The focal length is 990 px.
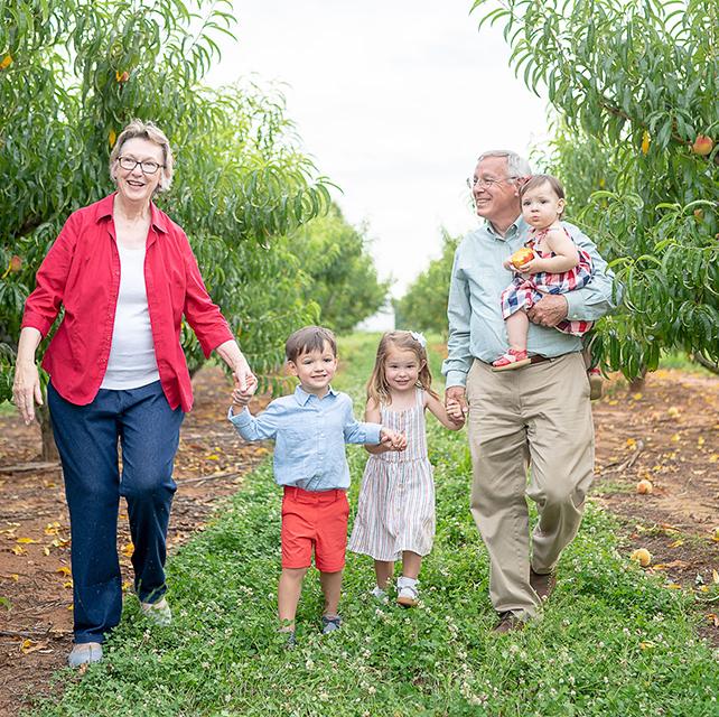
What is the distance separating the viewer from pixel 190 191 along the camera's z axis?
6.85 m

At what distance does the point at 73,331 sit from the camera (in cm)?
407

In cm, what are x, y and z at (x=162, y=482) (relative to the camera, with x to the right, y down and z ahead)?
(-83, 52, 421)

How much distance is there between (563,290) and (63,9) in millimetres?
3190

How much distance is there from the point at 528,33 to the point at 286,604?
121 inches

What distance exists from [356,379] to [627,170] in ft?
50.2

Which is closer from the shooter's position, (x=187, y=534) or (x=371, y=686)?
(x=371, y=686)

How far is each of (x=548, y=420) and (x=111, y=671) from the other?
2092 mm

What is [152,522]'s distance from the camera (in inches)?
169

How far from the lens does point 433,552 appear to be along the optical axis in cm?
563

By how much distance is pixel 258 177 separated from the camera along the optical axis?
22.6 feet

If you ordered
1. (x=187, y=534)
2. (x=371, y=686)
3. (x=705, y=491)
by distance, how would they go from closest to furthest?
1. (x=371, y=686)
2. (x=187, y=534)
3. (x=705, y=491)

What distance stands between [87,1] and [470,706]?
448 centimetres

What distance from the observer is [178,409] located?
4.30 metres

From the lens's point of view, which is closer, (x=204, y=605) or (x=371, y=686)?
(x=371, y=686)

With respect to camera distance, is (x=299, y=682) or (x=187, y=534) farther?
(x=187, y=534)

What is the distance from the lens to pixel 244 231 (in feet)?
23.4

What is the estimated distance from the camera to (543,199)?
4.18 meters

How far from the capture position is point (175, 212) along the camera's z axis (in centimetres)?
703

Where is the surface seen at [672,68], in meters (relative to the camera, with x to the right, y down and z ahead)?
(1.54, -1.43, 4.90)

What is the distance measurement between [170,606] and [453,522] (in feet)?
6.89

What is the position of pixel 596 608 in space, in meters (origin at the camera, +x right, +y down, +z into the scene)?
(1.09, 1.15, 4.57)

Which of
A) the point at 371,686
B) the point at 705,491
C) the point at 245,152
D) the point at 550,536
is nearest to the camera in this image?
the point at 371,686
